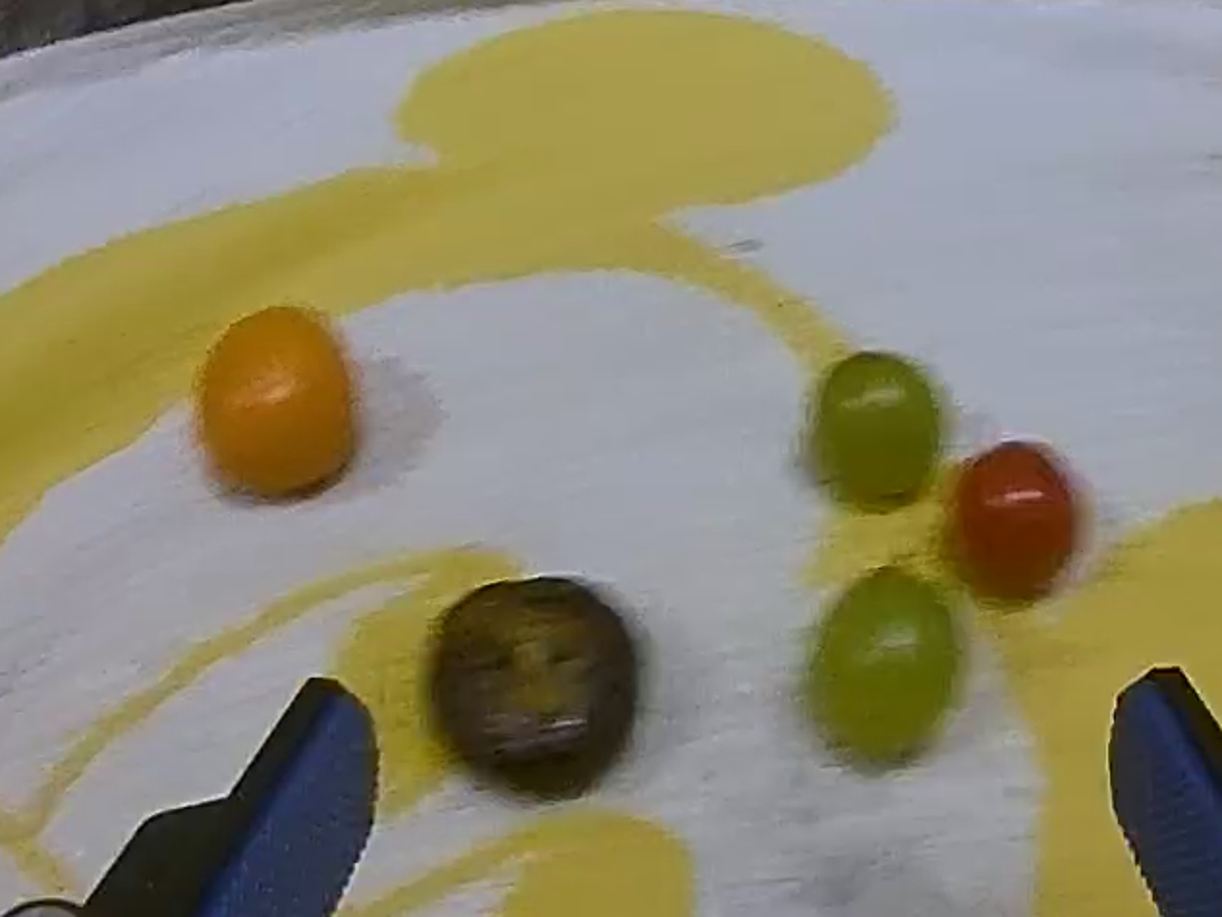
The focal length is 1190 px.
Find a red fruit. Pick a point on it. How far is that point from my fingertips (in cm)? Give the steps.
Where the fingertips would meet: at (738, 682), depth: about 13.1 cm
Red fruit: at (1006, 508), depth: about 21.7 cm
Forward = object depth - fingertip depth = 21.7 - 13.1 = 8.6 cm
Right of the fingertips: about 5.0 cm
Down from the fingertips: about -1.0 cm
Total distance = sqrt(forward^2 + right^2 + down^2) = sqrt(8.6^2 + 5.0^2 + (-1.0)^2) = 10.0 cm
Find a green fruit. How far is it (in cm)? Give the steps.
Location: (888, 639)
Edges: (841, 753), (927, 582)
Span in pixels = sqrt((927 - 841)^2 + (753 - 582)^2) = 191 px
True span: about 3.3 cm
Depth = focal length * true span / span in pixels = 1190 * 3.3 / 191 = 20.6 cm
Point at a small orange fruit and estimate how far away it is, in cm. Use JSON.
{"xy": [277, 404], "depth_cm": 23.4}
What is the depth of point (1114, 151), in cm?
33.7
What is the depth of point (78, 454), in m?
0.25
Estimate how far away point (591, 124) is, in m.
0.35
